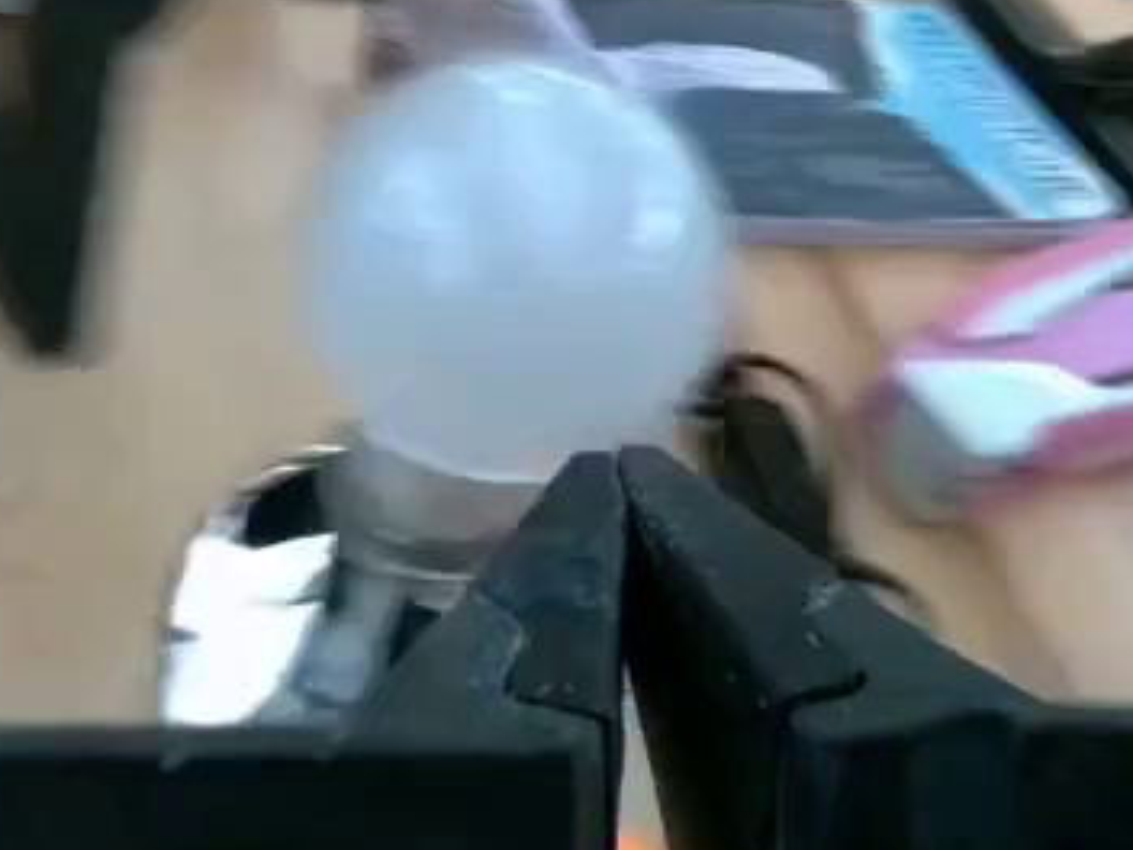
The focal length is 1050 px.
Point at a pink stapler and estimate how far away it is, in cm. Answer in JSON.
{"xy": [1073, 371], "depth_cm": 30.1}
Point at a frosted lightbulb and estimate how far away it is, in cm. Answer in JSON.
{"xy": [449, 297], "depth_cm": 12.2}
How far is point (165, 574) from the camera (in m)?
0.233
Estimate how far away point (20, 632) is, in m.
0.217
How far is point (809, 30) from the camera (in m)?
0.438
